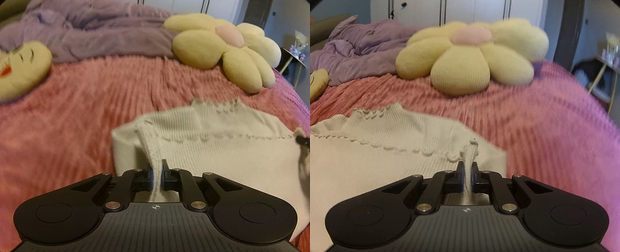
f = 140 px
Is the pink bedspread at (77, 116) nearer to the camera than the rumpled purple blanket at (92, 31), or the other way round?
The pink bedspread.
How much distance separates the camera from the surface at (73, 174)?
~16.2 cm.
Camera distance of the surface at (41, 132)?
~19.5 cm.
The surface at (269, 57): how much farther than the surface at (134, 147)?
~24.2 cm.
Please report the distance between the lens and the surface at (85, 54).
~38.1 cm.
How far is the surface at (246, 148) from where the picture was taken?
~19.7 cm.
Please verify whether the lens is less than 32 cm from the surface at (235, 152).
Yes.
